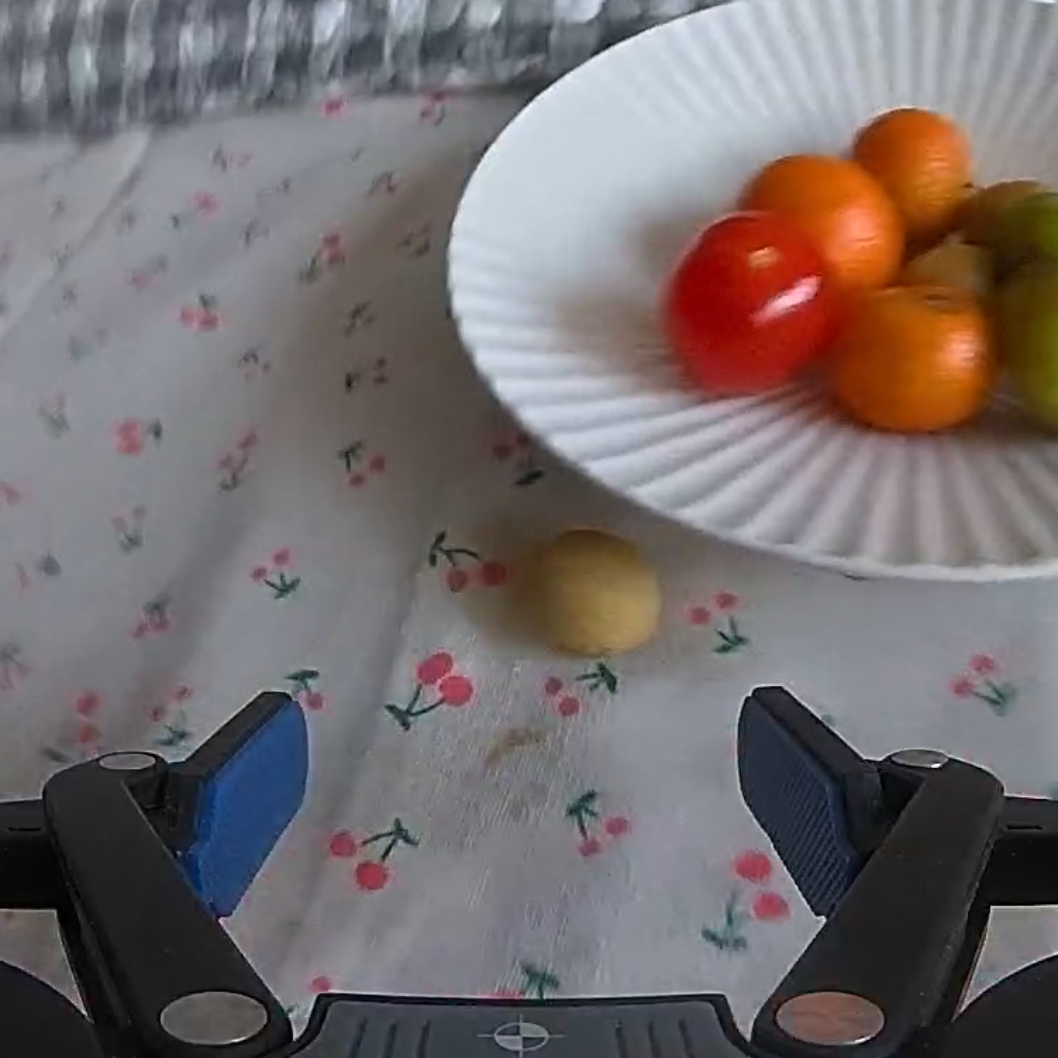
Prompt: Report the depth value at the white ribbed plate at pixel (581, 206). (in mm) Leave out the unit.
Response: 266

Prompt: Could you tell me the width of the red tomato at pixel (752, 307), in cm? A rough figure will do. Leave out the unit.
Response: 4

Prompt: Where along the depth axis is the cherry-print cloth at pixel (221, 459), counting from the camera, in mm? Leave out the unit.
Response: 271

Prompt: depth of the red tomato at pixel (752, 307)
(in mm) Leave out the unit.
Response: 202

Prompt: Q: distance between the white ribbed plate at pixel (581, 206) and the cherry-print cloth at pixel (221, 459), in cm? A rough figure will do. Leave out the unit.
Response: 11

